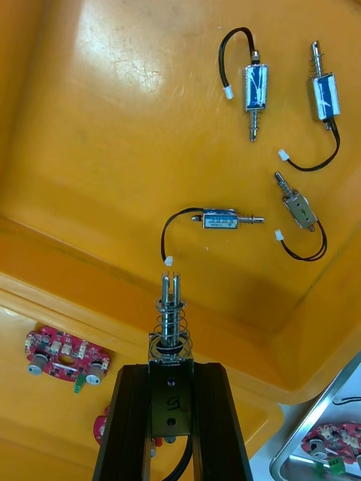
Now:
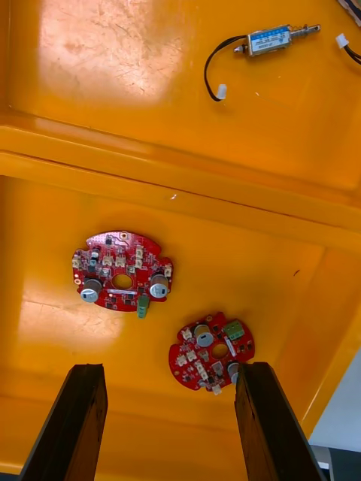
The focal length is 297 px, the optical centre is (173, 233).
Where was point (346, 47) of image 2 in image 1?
[282, 241]
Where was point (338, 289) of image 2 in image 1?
[238, 413]
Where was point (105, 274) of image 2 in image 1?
[53, 353]
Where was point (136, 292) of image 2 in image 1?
[76, 370]
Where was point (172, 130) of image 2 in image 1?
[131, 259]
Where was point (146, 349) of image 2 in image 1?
[77, 411]
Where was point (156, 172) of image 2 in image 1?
[98, 320]
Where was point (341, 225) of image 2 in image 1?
[239, 385]
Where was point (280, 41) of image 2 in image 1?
[229, 225]
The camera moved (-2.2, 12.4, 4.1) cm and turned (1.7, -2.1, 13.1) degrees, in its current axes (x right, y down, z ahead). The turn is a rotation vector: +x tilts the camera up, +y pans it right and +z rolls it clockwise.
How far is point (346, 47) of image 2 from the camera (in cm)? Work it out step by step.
Same point in image 1: (282, 241)
Lens distortion: small
Without the rotation = (282, 241) rotated by (-1.7, 2.1, -13.1) degrees = (294, 223)
Parallax in y = 223 − 47 = 176 px
Pixels from centre = 223 − 233 = -10 px
Depth = (focal length × move down − pixels from centre × move ahead) ÷ parallax = (297 × 12.4 − (-10) × 4.1) ÷ 176 = (3682.8 − (-41)) ÷ 176 = 3723.8 ÷ 176 = 21.2 cm
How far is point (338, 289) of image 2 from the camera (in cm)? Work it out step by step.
Same point in image 1: (238, 413)
Lens distortion: small
Without the rotation = (238, 413) rotated by (-1.7, 2.1, -13.1) degrees = (292, 406)
Parallax in y = 406 − 289 = 117 px
Pixels from centre = 406 − 233 = 173 px
Depth = (focal length × move down − pixels from centre × move ahead) ÷ parallax = (297 × 12.4 − 173 × 4.1) ÷ 117 = (3682.8 − 709.3) ÷ 117 = 2973.5 ÷ 117 = 25.4 cm
